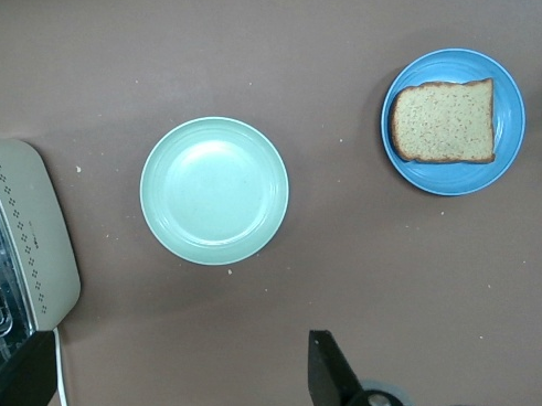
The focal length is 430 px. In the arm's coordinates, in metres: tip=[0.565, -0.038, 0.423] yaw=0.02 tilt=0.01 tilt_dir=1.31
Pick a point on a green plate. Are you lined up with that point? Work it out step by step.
Green plate: pixel (213, 190)
Going straight down, the gripper lands at: (203, 199)
Offset right in the picture ~ 0.014 m
Offset up in the picture ~ 0.013 m
Picture right, in the arm's axes = (cos(yaw), sin(yaw)) = (cos(0.02), sin(0.02)) = (1.000, 0.020)
Picture up, in the arm's axes = (-sin(yaw), cos(yaw)) = (-0.020, 1.000)
Move = offset right * picture right + offset up * picture up = 0.014 * (1.000, 0.020) + 0.013 * (-0.020, 1.000) = (0.014, 0.013) m
Target = tip + move = (0.565, -0.038) + (0.014, 0.013) = (0.579, -0.025) m
Length of the move = sqrt(0.014**2 + 0.013**2) = 0.019 m
Lined up (within 0.02 m)? 0.019 < 0.02, so yes
